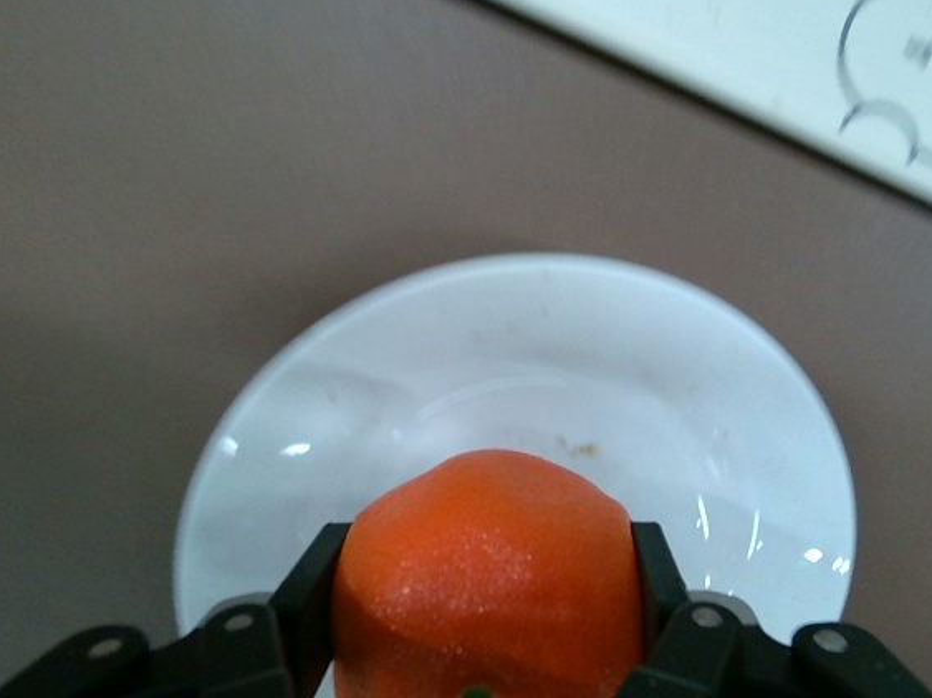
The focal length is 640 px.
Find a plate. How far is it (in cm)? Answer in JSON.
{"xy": [610, 368], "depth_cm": 20.9}
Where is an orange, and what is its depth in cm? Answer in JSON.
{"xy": [487, 574], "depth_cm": 12.2}
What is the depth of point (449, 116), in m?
0.21
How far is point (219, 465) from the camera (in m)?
0.19
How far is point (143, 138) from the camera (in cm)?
19.6
